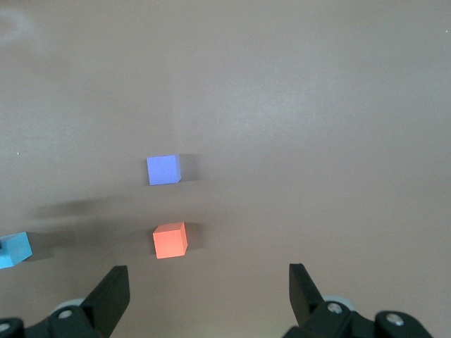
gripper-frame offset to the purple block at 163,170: Left: 4.7 inches / up: 0.5 inches / forward: 16.5 inches
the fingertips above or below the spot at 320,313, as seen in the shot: Above
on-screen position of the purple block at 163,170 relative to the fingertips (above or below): Above
